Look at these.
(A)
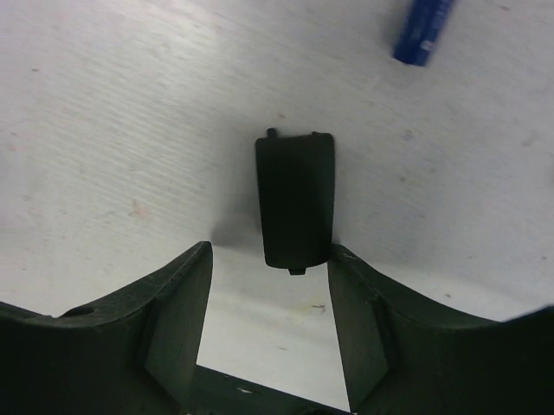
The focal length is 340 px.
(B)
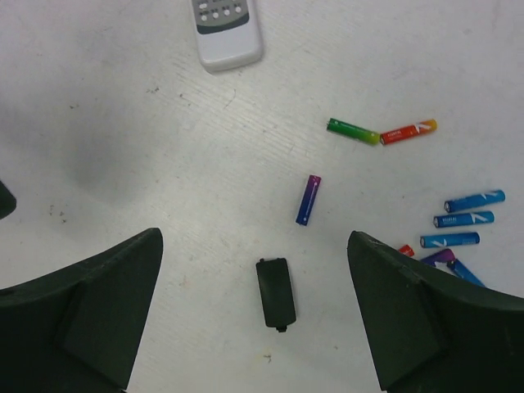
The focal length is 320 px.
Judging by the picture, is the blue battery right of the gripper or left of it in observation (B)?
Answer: right
